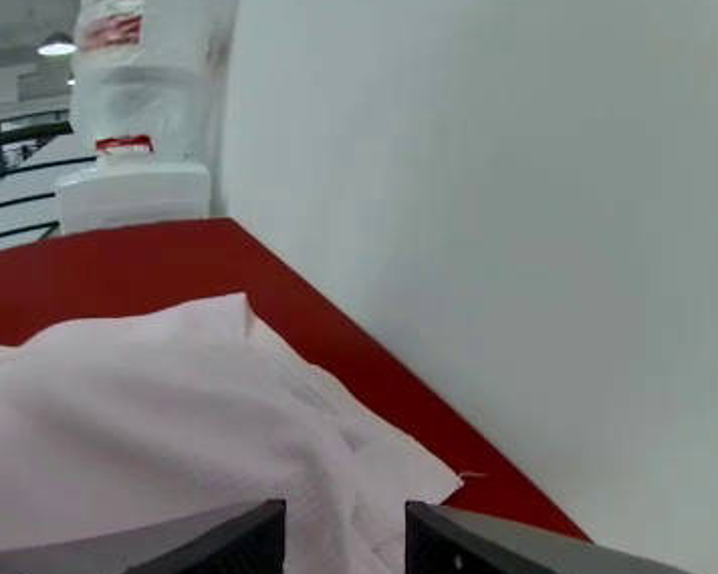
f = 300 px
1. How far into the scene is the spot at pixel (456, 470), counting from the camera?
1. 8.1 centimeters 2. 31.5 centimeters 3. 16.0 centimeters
3
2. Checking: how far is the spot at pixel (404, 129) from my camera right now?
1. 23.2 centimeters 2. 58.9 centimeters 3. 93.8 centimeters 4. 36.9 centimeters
1
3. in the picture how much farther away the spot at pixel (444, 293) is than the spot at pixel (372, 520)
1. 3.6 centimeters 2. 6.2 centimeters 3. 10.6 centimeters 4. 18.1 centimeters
3
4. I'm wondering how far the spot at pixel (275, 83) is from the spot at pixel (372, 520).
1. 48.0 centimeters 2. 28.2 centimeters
1
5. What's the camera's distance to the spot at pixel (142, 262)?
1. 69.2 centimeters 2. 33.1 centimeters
2
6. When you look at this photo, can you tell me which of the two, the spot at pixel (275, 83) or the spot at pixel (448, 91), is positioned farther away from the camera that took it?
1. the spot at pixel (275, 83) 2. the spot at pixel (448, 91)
1
